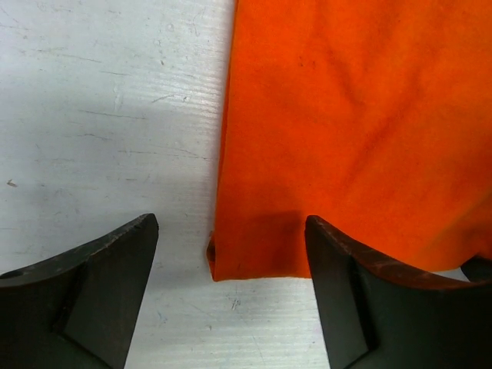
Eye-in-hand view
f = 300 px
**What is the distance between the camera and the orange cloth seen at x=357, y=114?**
Looking through the camera, the orange cloth seen at x=357, y=114 is about 15.6cm away.

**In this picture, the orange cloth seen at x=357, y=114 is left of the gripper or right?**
Relative to my fingers, the orange cloth seen at x=357, y=114 is on my right.

